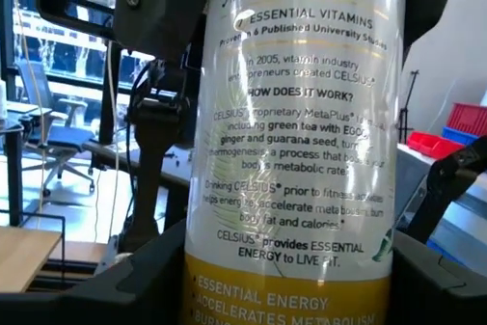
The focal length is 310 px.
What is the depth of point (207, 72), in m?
0.082
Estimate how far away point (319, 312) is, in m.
0.063
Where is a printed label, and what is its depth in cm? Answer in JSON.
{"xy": [297, 174], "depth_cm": 6.6}
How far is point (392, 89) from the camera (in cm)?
7.6
